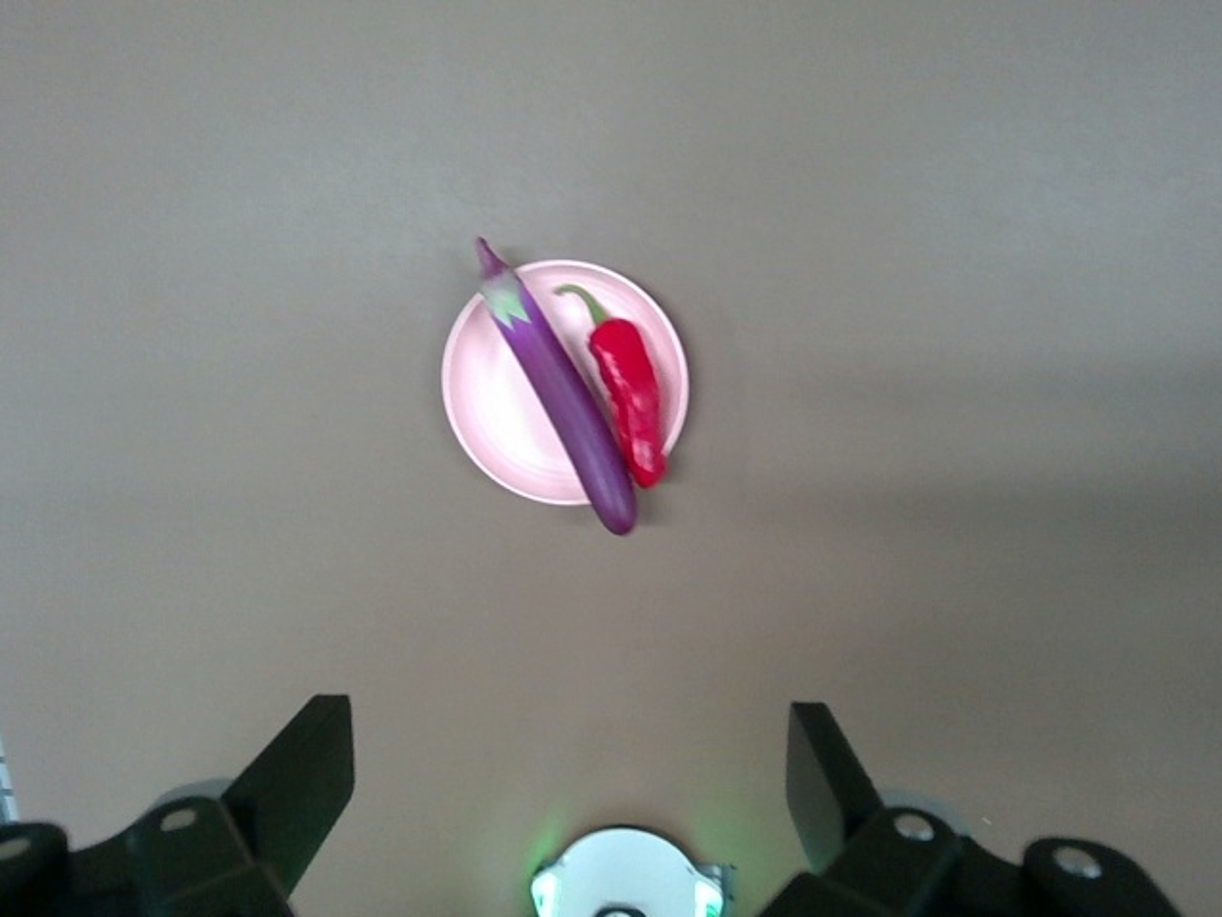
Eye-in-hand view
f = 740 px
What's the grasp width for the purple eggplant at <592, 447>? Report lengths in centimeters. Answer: Maybe 3.6 cm.
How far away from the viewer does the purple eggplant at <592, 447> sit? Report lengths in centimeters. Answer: 57.9 cm, roughly.
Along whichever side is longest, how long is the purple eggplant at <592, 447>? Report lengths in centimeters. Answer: Looks like 24.9 cm.
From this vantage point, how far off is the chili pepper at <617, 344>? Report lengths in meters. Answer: The camera is 0.573 m from the chili pepper at <617, 344>.
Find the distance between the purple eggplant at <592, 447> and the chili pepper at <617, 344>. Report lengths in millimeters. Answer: Just about 82 mm.
